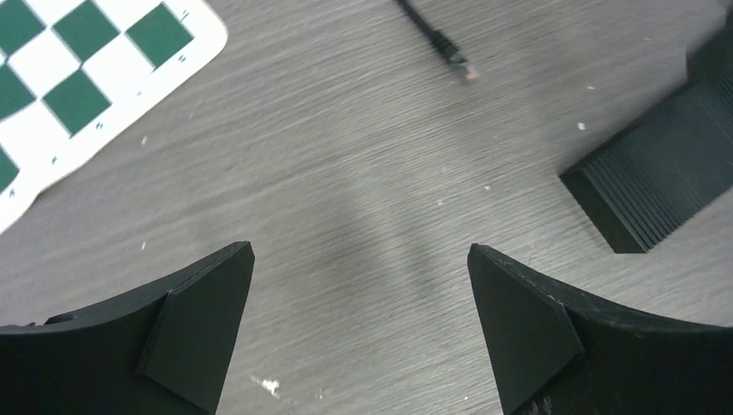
How far from the camera would you say pixel x=621, y=257 is? Use cm.

Approximately 25.3 centimetres.

How far from the camera would you say pixel x=364, y=282 is? Use cm.

Approximately 25.1 centimetres.

How far from the camera would you say pixel x=485, y=362 is? Use cm.

Approximately 24.6 centimetres.

How far from the camera would you say pixel x=413, y=120 is? Use cm.

Approximately 26.1 centimetres.

How far from the camera would you say pixel x=702, y=37 is? Use cm.

Approximately 26.7 centimetres.

How far from the camera would you say pixel x=219, y=168 is? Use cm.

Approximately 25.7 centimetres.

